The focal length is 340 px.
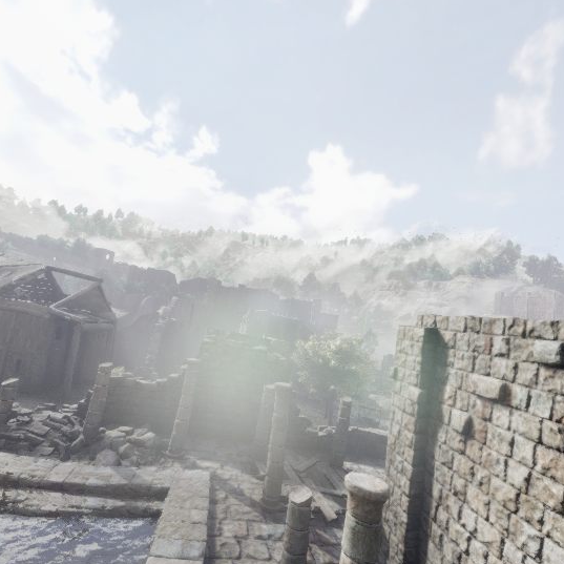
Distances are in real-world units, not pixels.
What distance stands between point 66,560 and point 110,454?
4506 mm

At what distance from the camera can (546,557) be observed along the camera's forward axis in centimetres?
492

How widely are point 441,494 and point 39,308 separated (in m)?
25.7

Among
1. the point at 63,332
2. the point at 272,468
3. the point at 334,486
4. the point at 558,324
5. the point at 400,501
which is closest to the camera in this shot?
the point at 558,324

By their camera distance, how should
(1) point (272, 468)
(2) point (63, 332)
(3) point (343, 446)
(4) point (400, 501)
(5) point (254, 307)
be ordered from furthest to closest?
(5) point (254, 307) > (2) point (63, 332) > (3) point (343, 446) > (1) point (272, 468) > (4) point (400, 501)

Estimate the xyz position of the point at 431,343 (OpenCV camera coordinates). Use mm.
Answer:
(3637, 1549, 8180)

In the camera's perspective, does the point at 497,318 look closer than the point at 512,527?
No

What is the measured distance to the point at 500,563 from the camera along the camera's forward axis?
18.3ft

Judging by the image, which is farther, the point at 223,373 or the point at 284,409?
the point at 223,373

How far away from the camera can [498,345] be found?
6490 mm

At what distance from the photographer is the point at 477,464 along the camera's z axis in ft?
21.0

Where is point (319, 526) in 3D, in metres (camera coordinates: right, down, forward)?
(1.19, 7.73, 10.50)

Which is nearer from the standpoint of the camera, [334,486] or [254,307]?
[334,486]

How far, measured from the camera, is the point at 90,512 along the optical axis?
9936 millimetres

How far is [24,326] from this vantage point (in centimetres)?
2288

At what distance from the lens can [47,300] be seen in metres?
32.5

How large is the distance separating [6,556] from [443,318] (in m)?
11.7

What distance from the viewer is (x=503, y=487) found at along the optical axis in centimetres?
580

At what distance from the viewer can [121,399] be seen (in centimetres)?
1609

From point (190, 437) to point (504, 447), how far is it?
552 inches

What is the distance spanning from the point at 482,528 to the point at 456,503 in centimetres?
70

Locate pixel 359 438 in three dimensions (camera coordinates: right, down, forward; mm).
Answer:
(4141, 8419, 17848)

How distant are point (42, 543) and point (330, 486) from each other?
9262 millimetres
